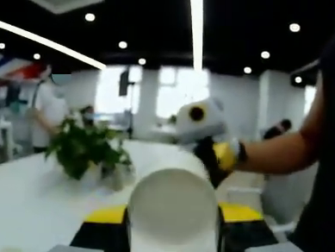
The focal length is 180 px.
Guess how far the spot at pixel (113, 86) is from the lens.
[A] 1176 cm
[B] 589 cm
B
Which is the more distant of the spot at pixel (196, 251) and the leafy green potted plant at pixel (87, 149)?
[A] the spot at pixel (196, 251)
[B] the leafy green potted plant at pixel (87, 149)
B
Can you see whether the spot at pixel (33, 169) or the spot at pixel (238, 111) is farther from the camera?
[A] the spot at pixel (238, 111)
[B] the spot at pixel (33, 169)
A
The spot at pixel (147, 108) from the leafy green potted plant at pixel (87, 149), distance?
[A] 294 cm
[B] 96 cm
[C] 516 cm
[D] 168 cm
C
